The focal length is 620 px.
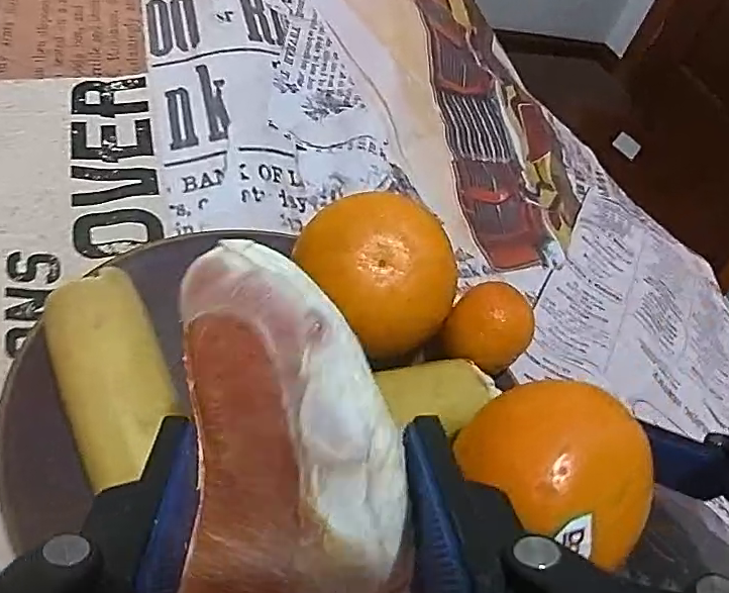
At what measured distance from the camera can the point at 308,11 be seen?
370 mm

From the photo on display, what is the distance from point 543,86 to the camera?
177.5 centimetres

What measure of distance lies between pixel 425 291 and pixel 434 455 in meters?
0.123

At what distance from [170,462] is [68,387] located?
0.081 meters

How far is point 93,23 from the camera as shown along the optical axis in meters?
0.318

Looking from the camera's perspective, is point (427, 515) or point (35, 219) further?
point (35, 219)

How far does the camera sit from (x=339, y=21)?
1.214ft

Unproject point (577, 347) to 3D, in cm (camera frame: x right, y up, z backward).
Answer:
(10.4, -2.5, -29.0)

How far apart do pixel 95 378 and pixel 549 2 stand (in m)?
1.963

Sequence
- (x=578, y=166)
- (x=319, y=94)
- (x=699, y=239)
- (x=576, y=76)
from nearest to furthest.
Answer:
(x=319, y=94) → (x=578, y=166) → (x=699, y=239) → (x=576, y=76)

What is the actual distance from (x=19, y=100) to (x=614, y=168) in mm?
1635

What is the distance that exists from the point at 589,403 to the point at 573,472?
0.022m

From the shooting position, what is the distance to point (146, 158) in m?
0.280

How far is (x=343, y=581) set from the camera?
0.341ft

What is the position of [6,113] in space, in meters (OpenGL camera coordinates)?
(-0.176, 0.091, -0.262)

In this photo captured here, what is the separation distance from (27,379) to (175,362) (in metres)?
0.052

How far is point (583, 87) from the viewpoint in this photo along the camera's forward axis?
1878 millimetres

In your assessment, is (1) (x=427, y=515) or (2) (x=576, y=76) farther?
(2) (x=576, y=76)

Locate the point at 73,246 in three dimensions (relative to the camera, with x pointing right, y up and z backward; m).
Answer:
(-0.121, 0.020, -0.238)

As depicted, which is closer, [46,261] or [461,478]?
[461,478]

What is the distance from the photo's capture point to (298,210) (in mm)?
291

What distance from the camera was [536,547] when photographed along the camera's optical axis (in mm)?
80

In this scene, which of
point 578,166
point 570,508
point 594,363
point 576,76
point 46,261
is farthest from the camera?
point 576,76
